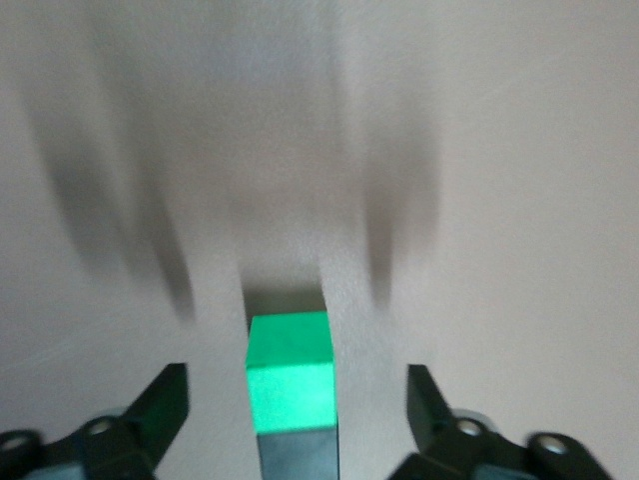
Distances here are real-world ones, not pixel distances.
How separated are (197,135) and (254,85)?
0.095 ft

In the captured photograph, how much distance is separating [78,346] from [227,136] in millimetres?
122

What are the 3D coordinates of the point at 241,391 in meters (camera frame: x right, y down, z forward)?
(-0.040, 0.073, 0.192)

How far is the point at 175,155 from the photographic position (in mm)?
150

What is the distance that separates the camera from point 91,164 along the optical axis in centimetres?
14.9

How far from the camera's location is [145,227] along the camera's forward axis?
0.524 ft

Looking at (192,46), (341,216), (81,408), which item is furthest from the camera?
(81,408)

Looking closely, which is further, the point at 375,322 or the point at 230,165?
the point at 375,322

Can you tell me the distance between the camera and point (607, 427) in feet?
0.691

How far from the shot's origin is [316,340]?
0.156m

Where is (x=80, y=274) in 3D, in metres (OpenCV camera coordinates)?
(-0.105, 0.013, 0.166)

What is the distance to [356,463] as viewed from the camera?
0.213 metres

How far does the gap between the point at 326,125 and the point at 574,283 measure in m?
0.135

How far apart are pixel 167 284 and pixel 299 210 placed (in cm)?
6.7

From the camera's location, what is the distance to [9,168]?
149mm

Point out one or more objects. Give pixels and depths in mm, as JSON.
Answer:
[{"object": "green cube", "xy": [289, 382], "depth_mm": 143}, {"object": "black cube", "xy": [297, 454], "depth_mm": 161}]

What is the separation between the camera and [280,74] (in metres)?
0.141

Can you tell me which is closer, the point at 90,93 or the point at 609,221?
the point at 90,93
